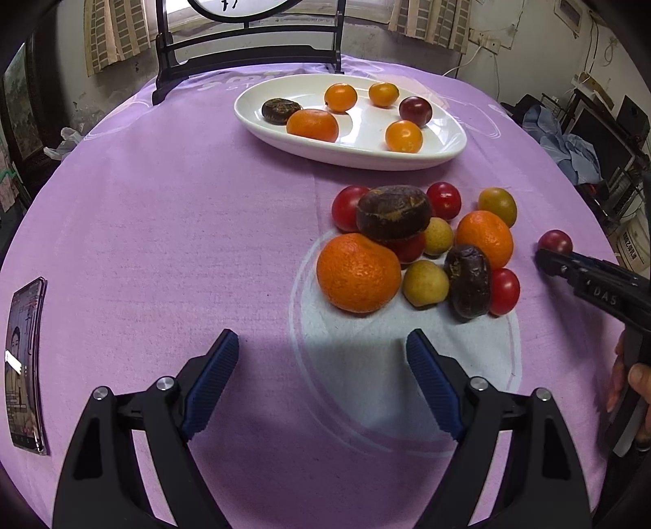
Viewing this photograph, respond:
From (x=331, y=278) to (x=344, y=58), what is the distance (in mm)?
595

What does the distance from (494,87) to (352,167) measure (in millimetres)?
1358

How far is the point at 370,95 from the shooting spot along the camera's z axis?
0.276 m

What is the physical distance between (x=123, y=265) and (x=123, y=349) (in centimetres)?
6.3

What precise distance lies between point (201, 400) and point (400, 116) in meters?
0.326

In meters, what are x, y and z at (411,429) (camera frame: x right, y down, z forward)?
(0.046, 0.082, 0.103)

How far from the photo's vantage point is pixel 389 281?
0.117m

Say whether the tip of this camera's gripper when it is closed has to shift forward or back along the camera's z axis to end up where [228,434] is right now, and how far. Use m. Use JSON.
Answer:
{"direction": "back", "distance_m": 0.034}

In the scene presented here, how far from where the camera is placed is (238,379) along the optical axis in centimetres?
11.3

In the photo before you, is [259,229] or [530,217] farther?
[530,217]

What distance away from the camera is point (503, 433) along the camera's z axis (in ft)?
0.315

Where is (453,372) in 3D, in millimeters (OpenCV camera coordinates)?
(49, 39, 77)

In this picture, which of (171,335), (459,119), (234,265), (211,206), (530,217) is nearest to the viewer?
(171,335)

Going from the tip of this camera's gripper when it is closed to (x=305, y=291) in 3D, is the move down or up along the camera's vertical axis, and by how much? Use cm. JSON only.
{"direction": "up", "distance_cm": 2.1}

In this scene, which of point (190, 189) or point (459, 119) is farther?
point (459, 119)

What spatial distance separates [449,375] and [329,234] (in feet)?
0.379

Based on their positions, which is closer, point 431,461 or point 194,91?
point 431,461

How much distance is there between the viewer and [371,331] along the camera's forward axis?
0.432 feet

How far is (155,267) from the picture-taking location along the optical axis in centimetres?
14.2

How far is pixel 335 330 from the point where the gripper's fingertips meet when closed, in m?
0.008

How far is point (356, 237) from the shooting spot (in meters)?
0.127

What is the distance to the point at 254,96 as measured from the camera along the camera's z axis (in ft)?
0.792

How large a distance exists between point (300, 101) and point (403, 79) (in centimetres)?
26.4

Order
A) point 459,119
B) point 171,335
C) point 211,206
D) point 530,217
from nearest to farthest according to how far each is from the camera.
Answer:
point 171,335 → point 211,206 → point 530,217 → point 459,119

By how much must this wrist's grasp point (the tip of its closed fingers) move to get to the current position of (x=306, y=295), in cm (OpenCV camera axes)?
(-0.9, -1.9, 1.1)

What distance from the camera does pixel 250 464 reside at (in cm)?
9.0

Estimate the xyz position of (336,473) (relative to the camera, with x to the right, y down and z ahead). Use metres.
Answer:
(0.007, 0.098, 0.090)
